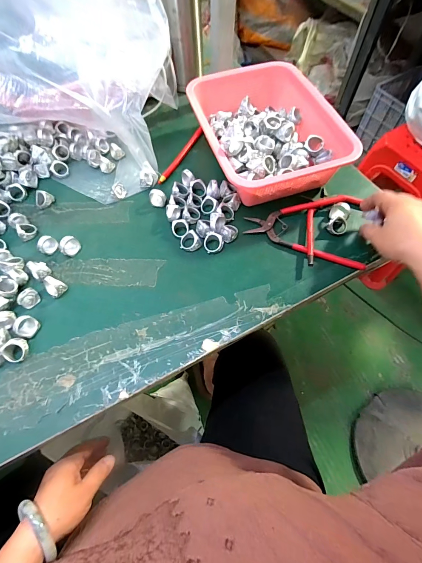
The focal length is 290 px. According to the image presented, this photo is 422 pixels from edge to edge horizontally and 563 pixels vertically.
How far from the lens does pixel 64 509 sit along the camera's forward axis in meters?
0.314

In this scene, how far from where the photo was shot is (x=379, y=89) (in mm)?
1293

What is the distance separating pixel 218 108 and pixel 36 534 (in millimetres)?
651

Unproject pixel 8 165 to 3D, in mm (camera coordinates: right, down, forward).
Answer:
(-325, -186, 461)

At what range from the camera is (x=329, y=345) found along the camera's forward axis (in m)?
1.060

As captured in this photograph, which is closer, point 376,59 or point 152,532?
point 152,532

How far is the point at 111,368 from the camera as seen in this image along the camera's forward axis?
335mm

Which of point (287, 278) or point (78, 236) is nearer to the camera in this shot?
point (287, 278)

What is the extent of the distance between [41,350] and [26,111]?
1.037 feet

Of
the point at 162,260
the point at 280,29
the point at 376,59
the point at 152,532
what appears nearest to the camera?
the point at 152,532

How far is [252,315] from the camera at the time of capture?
1.182ft

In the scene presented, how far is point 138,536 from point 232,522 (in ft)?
0.259

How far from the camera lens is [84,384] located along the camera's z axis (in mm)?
327

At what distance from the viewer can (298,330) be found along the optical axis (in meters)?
1.075

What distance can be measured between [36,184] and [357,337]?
1.082 m

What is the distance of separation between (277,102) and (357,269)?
0.345 metres

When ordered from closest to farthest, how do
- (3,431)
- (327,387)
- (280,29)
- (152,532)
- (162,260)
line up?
(152,532)
(3,431)
(162,260)
(327,387)
(280,29)

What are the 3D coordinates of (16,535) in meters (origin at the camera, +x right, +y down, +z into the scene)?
(-0.199, 0.260, 0.294)

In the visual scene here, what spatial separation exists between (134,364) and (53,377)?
9.3cm

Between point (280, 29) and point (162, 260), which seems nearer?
point (162, 260)

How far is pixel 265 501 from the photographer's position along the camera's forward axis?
21.7 cm

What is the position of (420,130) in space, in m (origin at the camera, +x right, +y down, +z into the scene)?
(0.598, -0.429, 0.820)

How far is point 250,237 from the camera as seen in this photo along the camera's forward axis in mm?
413
